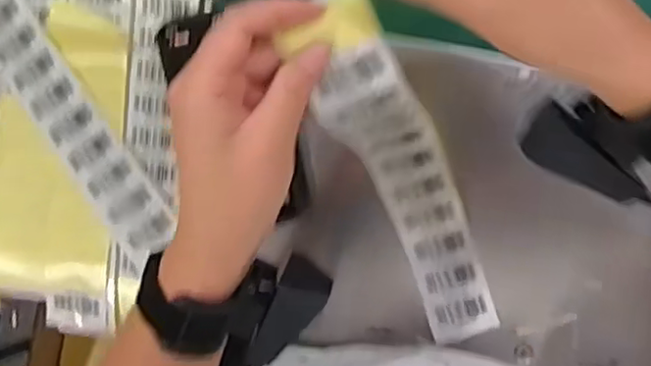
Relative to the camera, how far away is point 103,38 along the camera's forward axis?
1.615ft

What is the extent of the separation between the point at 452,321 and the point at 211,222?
0.230 metres

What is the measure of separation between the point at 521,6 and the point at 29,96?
1.299ft

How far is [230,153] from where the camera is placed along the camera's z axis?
309mm

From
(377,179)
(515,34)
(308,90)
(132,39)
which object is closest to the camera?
(515,34)

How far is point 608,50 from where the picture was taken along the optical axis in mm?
270

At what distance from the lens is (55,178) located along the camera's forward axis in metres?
0.527

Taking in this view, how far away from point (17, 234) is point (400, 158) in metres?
0.323

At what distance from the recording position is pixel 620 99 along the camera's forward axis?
27.5 centimetres

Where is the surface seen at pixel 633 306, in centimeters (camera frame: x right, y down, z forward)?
(27.6, 11.0, 54.3)

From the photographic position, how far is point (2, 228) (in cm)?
53.3

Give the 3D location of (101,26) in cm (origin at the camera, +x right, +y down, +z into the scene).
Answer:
(-16.9, -12.0, 49.1)

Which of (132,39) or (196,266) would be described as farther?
(132,39)

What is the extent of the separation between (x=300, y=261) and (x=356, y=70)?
11.5 centimetres

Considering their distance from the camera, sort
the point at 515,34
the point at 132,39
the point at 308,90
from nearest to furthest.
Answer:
the point at 515,34
the point at 308,90
the point at 132,39

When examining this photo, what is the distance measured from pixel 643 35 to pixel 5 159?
1.521 feet

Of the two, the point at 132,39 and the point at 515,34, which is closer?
the point at 515,34

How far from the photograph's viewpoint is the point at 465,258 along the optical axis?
0.466m

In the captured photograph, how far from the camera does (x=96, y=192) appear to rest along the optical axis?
512mm

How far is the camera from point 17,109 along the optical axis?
513mm

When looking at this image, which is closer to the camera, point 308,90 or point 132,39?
point 308,90

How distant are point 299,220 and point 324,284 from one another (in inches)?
5.15

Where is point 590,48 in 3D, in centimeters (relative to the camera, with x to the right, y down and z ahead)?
(12.1, -6.1, 27.2)
